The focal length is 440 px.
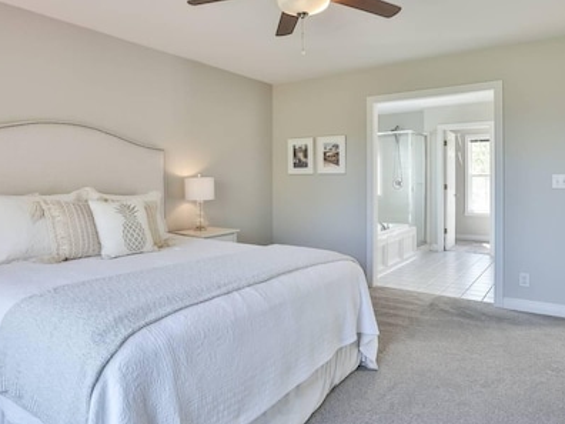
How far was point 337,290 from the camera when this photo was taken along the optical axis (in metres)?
2.49

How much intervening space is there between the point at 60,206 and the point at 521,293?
386 cm

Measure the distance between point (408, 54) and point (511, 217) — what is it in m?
1.77

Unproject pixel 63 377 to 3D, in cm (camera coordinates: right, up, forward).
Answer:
(-69, -51, 134)

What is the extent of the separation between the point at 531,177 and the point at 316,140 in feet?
7.19

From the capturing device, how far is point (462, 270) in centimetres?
572

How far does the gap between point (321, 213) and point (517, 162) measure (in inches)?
80.4

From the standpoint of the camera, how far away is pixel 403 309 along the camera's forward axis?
406 centimetres

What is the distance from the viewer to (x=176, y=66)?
4.08 meters

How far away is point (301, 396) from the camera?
7.23ft

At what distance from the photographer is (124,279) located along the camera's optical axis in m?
1.95

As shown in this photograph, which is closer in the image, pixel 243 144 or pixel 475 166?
pixel 243 144

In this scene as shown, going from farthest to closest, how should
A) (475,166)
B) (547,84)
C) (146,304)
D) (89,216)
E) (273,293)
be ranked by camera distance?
(475,166), (547,84), (89,216), (273,293), (146,304)

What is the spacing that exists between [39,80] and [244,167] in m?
2.41

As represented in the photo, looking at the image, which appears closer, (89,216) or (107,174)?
(89,216)

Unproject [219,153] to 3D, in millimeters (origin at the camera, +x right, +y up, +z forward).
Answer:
(-694, 635, 4630)

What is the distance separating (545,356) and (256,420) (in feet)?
7.25

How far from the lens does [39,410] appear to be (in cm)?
141

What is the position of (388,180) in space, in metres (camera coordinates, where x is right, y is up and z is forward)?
(1.73, 0.53, 7.27)

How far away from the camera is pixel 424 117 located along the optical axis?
7295 mm

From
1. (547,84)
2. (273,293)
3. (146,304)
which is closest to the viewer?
(146,304)

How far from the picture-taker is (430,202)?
737cm

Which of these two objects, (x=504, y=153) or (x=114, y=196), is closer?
(x=114, y=196)
